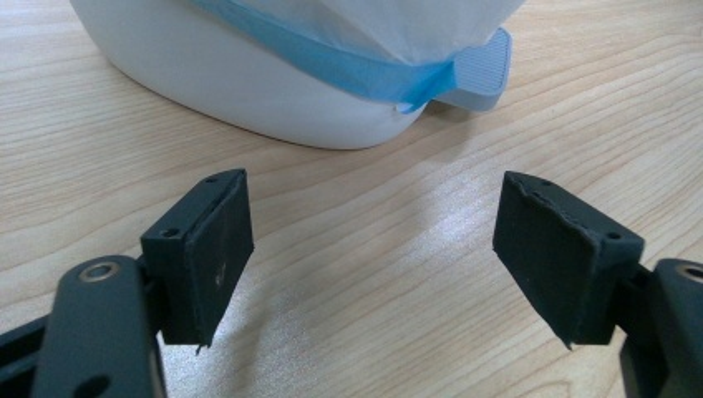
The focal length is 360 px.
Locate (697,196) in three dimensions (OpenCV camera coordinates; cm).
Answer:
(19.2, -0.2, 19.9)

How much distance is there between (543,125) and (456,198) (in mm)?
88

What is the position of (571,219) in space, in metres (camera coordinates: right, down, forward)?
(0.048, 0.004, 0.078)

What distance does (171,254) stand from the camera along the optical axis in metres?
0.068

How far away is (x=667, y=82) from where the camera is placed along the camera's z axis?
0.877ft

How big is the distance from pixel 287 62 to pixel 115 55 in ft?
0.297

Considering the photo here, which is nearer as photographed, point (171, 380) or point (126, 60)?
point (171, 380)

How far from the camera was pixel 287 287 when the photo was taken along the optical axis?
0.428 ft

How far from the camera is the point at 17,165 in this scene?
0.452 feet

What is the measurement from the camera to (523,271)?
0.095 metres

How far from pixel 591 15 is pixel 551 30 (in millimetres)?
65

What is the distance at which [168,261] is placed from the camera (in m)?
0.069

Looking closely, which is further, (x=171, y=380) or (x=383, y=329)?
(x=383, y=329)

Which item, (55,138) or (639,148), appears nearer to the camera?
(55,138)

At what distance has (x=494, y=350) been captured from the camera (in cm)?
13.1

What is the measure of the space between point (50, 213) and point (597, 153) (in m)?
0.264

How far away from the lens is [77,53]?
0.581 feet
